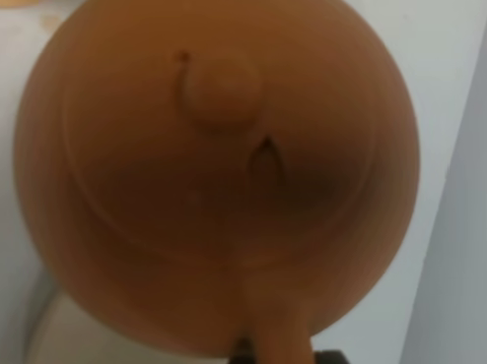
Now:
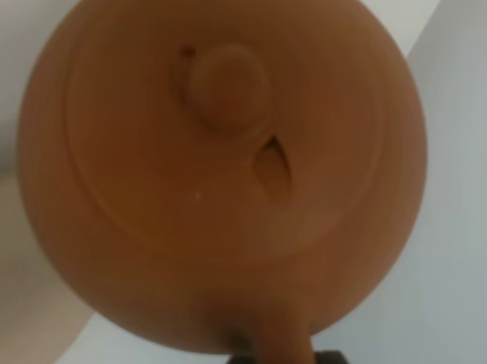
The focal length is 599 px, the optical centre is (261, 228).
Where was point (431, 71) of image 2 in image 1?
out of view
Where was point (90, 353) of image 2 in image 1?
out of view
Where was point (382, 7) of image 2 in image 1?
out of view
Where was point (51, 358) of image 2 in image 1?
out of view
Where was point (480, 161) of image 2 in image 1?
out of view
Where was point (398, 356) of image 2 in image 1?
out of view
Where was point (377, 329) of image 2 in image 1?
out of view
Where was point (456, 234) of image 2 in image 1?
out of view
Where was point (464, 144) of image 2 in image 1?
out of view
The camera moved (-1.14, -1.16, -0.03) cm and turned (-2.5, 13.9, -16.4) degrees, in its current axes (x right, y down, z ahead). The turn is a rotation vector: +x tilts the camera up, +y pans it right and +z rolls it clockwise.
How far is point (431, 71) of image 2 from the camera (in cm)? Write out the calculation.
Same point in image 1: out of view, so can't triangulate
Estimated depth ≈ 46.2 cm
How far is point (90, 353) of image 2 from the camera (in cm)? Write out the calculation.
Same point in image 1: out of view, so can't triangulate
Estimated depth ≈ 30.6 cm
